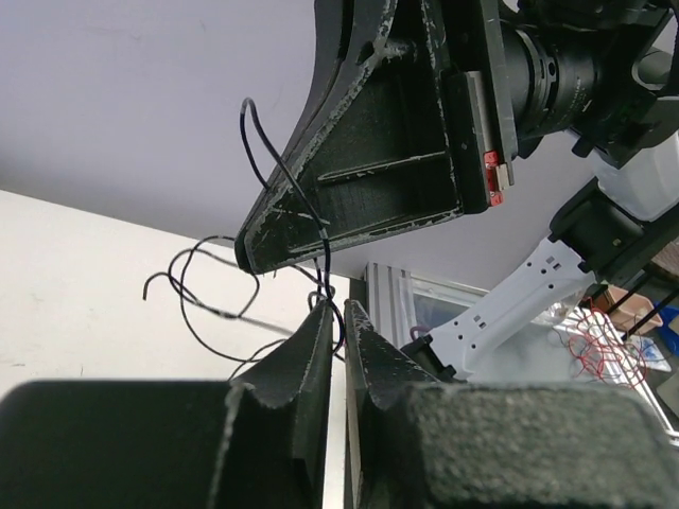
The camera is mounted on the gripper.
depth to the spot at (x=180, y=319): 24in
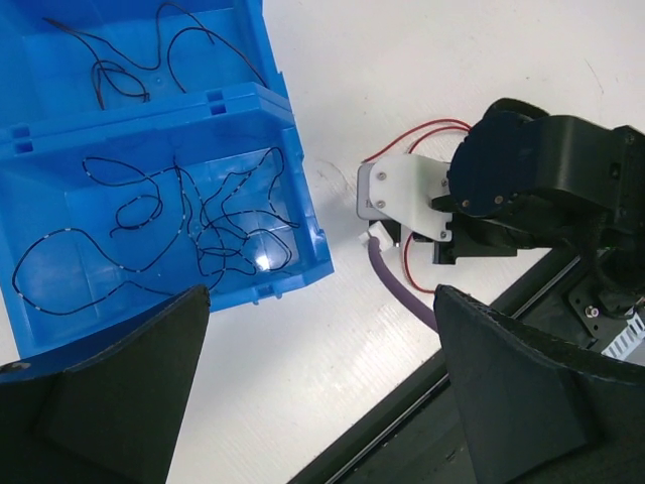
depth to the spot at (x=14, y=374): 3in
